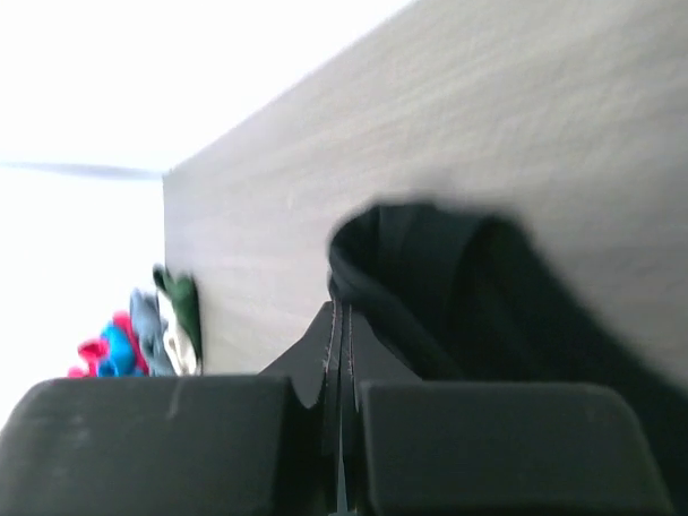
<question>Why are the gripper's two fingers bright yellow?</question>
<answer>The gripper's fingers aren't yellow; they are black or very dark grey.</answer>
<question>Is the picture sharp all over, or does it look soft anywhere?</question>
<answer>The picture looks soft and blurry, especially around the items in the background.</answer>
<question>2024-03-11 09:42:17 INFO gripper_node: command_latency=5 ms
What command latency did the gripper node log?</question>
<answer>The logged command latency was 5 ms.</answer>
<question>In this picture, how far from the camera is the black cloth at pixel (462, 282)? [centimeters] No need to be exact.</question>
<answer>14</answer>
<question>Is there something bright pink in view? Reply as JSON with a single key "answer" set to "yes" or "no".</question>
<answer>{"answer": "yes"}</answer>
